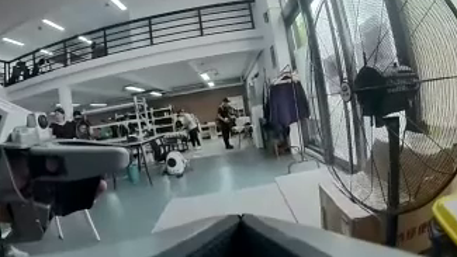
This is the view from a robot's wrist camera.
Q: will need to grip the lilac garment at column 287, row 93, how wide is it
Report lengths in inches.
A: 24.5
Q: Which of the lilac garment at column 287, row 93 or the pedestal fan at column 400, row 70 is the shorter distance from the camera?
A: pedestal fan
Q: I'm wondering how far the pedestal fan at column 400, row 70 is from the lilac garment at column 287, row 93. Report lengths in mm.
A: 2639
